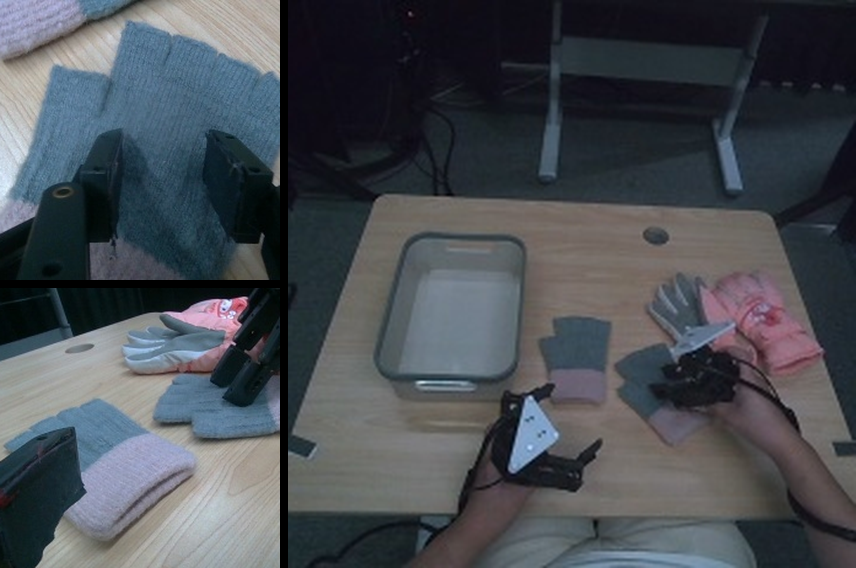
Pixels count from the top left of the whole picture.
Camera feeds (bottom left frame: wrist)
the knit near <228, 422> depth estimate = 206 mm.
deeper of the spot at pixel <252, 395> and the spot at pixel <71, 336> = The spot at pixel <71, 336>.
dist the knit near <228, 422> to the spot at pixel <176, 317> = 210 mm.
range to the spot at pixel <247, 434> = 198 mm.
